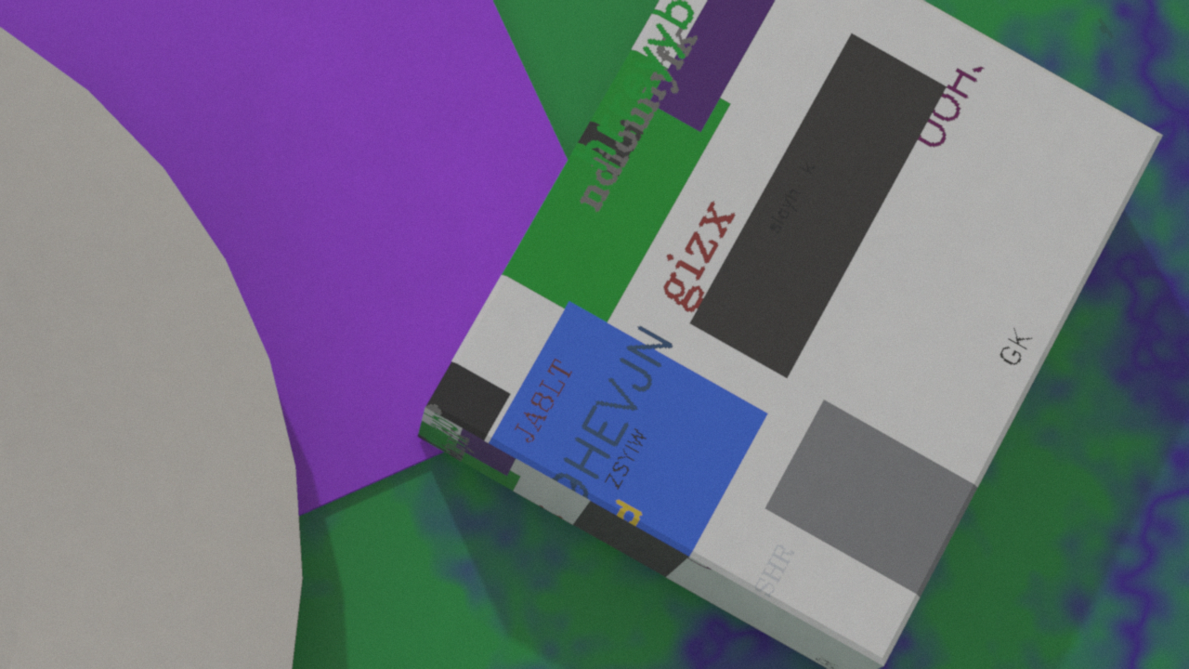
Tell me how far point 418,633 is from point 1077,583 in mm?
102

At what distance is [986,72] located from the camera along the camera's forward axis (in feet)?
1.419

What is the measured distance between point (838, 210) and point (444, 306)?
63 millimetres

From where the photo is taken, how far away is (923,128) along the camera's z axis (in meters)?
0.430

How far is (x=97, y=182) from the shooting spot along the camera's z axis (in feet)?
1.415

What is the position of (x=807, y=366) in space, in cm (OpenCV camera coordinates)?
(3.1, 0.5, 42.1)

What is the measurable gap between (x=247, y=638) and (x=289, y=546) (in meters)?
0.014

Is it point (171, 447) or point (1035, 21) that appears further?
point (1035, 21)

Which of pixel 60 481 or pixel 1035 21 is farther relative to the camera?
pixel 1035 21

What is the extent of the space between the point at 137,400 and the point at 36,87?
49 millimetres

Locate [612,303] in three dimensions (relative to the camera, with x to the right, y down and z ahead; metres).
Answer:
(0.003, -0.004, 0.420)

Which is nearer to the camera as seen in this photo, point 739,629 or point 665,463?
point 665,463

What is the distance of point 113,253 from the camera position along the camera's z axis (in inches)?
16.95

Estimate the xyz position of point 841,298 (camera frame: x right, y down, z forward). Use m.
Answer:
(0.036, -0.005, 0.424)

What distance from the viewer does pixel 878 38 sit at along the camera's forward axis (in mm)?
432

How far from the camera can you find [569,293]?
0.420m

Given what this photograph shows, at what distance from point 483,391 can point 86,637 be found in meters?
0.068

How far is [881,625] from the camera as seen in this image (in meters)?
0.415

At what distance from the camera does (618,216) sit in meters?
0.423

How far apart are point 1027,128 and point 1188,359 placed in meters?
0.053

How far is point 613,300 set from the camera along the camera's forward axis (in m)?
0.420
